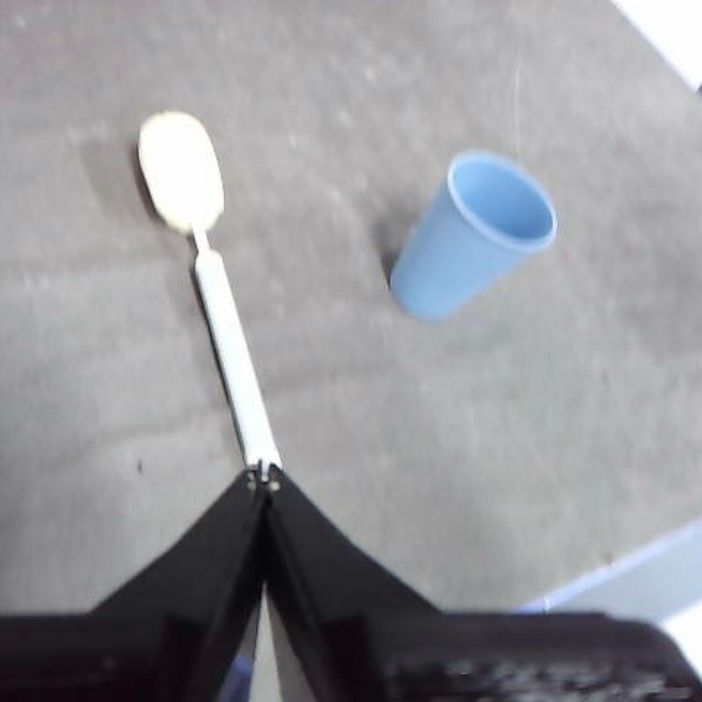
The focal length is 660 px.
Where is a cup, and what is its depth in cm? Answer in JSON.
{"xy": [448, 249], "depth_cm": 45.2}
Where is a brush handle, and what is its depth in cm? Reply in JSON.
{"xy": [259, 446], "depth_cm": 40.3}
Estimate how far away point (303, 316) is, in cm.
47.7
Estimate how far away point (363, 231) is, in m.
0.544
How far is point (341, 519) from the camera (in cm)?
40.3
